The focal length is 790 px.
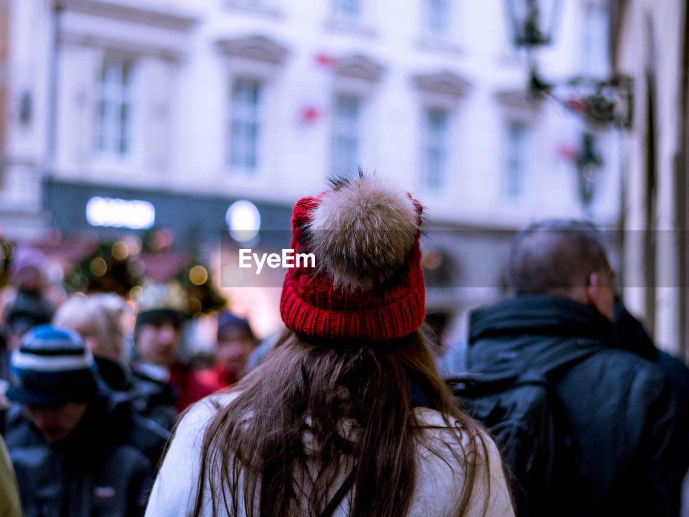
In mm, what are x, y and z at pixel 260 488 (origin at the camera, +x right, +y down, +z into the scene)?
(-148, 408, 1405)

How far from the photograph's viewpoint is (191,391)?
533 centimetres

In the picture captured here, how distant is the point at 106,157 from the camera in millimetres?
16469

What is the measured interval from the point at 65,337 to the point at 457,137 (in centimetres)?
1867

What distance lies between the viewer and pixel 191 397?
17.2 feet

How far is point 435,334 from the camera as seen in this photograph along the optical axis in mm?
1906

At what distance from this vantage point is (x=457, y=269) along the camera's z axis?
20.7m

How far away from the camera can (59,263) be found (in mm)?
12901

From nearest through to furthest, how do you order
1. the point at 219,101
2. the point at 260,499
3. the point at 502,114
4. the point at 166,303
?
the point at 260,499, the point at 166,303, the point at 219,101, the point at 502,114

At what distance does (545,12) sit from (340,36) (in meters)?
13.5

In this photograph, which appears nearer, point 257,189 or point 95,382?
point 95,382

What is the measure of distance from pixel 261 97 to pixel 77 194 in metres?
4.81

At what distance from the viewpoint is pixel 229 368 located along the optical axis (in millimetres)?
5048

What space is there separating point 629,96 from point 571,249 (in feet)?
17.4

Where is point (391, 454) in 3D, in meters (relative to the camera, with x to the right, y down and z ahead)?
(0.08, 0.35, 1.41)

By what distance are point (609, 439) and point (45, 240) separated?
13.2m

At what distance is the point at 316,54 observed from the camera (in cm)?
1874

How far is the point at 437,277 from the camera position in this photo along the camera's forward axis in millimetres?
20587

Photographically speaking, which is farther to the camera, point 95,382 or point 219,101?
point 219,101

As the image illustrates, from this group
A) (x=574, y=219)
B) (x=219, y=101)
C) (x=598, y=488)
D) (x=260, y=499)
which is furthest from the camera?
(x=219, y=101)

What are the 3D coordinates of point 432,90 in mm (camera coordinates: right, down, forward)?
(2255, -4325, 20413)

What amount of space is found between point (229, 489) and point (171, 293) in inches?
288

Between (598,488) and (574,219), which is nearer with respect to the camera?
(598,488)
